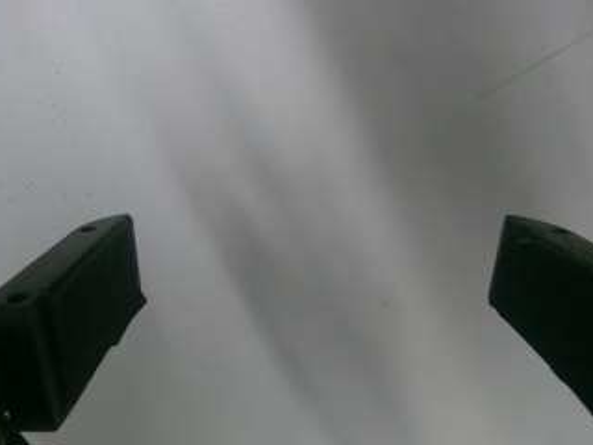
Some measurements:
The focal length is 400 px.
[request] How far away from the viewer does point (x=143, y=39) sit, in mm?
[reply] 132 millimetres
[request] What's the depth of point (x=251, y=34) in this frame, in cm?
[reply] 13.4 centimetres
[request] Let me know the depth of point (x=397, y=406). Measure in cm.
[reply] 16.8 centimetres
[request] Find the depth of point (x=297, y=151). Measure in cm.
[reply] 14.4 centimetres
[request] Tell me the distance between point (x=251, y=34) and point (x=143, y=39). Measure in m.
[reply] 0.036 metres
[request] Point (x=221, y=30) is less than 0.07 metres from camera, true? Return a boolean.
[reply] False
